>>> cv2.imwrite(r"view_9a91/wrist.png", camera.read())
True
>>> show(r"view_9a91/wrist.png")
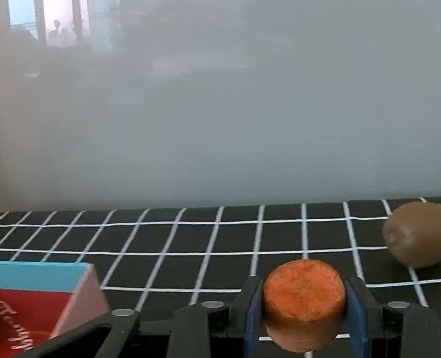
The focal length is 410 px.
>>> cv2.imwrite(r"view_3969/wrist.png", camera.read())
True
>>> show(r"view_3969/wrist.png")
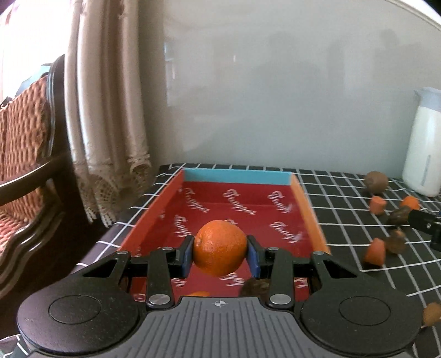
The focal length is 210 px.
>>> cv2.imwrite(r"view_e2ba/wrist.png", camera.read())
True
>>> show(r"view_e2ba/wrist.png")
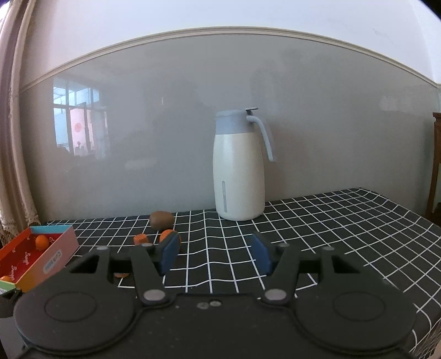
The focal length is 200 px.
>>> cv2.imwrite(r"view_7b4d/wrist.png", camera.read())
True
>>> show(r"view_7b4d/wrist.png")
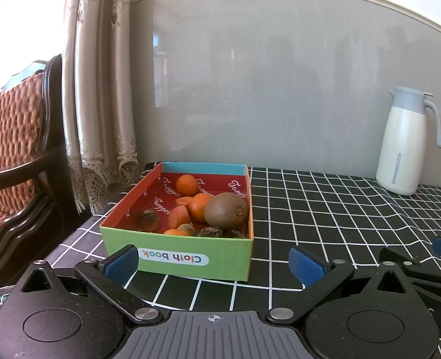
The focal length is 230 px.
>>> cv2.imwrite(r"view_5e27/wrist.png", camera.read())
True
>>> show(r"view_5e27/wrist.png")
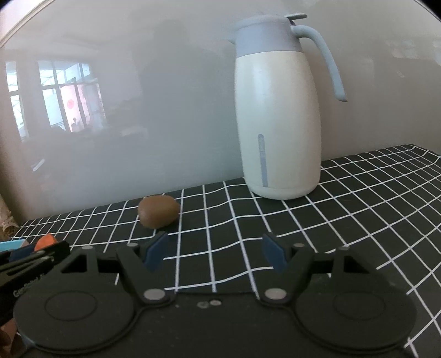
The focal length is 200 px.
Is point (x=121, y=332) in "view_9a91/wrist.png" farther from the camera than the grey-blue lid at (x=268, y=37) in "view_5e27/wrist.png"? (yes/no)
No.

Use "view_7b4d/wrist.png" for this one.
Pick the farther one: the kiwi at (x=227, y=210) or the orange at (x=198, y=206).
orange

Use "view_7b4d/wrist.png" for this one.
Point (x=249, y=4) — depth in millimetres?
488

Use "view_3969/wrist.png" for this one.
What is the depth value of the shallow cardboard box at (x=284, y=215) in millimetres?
288

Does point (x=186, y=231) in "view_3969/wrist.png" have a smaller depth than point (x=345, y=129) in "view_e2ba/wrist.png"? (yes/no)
Yes.

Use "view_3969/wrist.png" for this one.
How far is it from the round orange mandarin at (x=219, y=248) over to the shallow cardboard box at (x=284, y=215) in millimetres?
193

